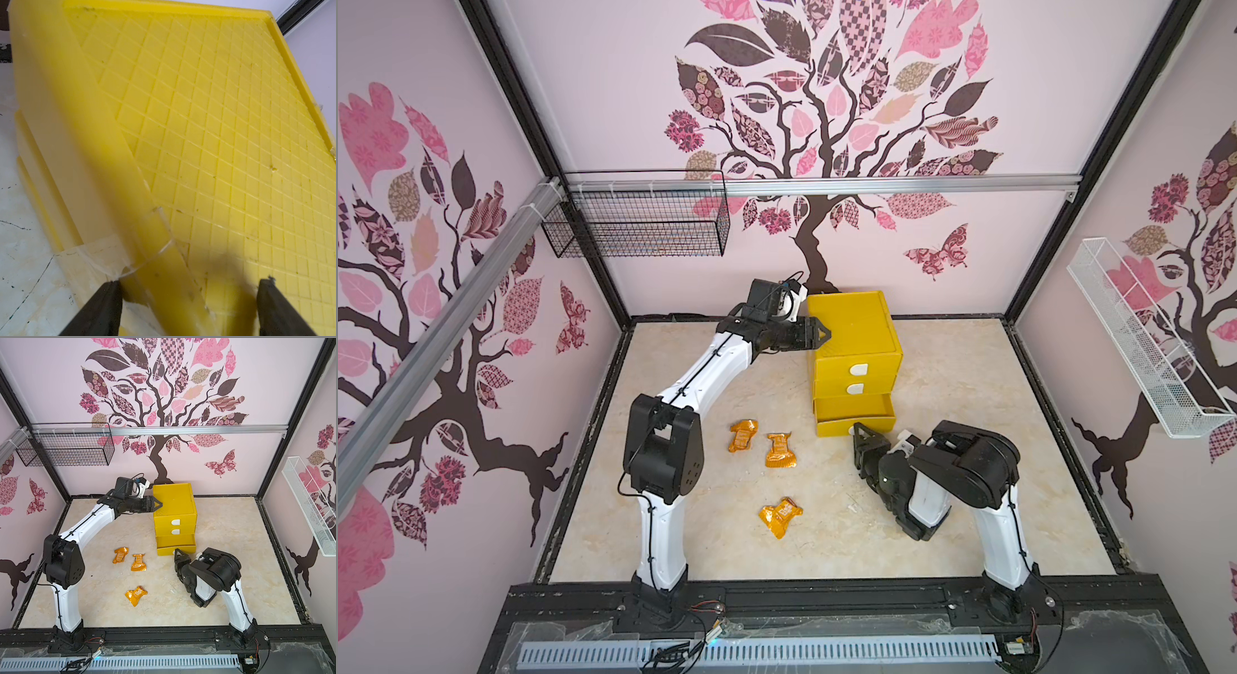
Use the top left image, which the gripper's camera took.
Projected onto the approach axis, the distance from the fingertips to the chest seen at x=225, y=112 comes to 58 millimetres.
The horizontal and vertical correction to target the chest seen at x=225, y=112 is 22 millimetres right and 57 millimetres up.
